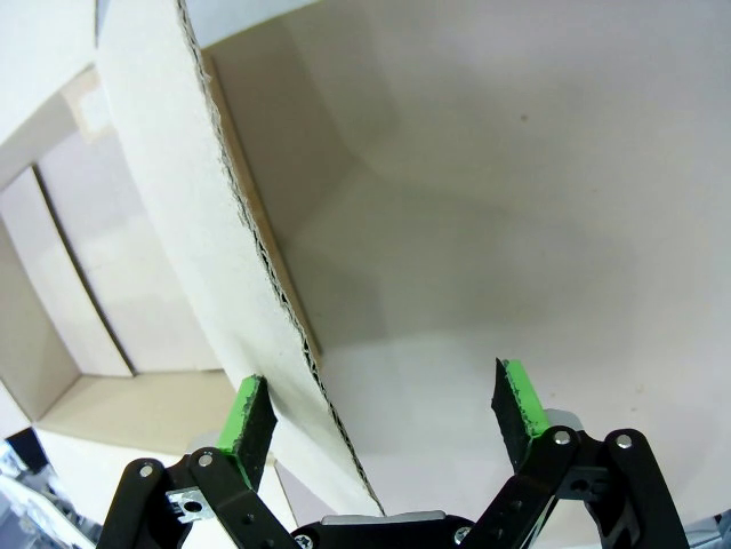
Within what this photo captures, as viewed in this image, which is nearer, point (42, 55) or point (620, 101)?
point (42, 55)

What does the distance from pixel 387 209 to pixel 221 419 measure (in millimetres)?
201

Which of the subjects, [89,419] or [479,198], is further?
[89,419]

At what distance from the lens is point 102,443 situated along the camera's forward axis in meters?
0.305

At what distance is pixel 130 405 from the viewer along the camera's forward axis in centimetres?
34.7

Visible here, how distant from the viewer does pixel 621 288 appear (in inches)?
9.92

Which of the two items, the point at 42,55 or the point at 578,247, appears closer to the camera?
the point at 42,55

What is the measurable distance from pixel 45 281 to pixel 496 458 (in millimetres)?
507

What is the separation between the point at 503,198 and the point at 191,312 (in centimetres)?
26.6

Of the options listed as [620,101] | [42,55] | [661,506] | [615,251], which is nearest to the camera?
[661,506]

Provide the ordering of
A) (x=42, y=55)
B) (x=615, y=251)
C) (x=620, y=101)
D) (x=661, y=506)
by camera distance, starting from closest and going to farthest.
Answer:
(x=661, y=506) → (x=42, y=55) → (x=620, y=101) → (x=615, y=251)

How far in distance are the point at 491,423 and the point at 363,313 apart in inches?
5.83

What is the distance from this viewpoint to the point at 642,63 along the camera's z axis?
18.3 cm

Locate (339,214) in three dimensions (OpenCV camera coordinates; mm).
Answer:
(-17, -45, 274)

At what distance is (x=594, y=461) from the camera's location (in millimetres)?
89

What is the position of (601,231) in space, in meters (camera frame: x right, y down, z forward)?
(0.151, -0.033, 0.239)

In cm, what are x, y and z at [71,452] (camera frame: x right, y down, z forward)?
(-30.4, 17.4, 33.0)

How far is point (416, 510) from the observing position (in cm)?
41.7

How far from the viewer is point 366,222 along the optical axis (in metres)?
0.272

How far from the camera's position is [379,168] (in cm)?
25.4

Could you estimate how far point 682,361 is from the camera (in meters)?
0.265

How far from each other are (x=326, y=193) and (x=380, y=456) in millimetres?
257

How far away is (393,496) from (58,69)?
46.9 cm
